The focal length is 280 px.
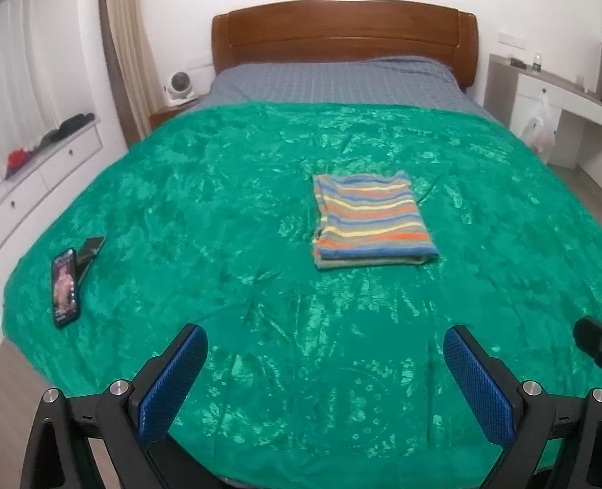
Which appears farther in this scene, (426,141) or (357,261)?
(426,141)

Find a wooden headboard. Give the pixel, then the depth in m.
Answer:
(343, 31), 1.453 m

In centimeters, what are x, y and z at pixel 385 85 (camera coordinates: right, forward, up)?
(43.3, 128.5, 85.2)

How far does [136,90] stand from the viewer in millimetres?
1790

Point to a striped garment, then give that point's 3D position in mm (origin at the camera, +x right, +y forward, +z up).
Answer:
[371,220], at (118, 464, 40)

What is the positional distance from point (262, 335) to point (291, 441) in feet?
0.45

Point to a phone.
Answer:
(64,286)

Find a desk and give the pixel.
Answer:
(570, 101)

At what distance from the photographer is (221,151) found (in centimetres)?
77.8

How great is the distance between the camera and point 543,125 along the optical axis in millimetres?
1177

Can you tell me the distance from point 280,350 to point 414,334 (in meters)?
0.16

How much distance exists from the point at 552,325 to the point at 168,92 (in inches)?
97.99

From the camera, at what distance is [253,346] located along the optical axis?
12.90 inches

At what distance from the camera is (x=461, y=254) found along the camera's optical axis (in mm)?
400

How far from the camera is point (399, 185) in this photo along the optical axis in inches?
21.31

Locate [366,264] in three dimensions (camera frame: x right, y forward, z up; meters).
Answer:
(0.095, 0.405, -0.029)

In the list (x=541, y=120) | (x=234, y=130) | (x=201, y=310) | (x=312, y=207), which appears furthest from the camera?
(x=541, y=120)

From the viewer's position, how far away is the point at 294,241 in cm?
46.0

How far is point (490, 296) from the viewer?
0.34m

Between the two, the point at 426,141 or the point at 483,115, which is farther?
the point at 483,115

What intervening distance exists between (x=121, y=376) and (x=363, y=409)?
316 mm

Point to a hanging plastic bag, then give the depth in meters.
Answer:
(540, 131), 1.203 meters

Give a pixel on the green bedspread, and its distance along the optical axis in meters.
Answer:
(235, 198), 0.573 meters
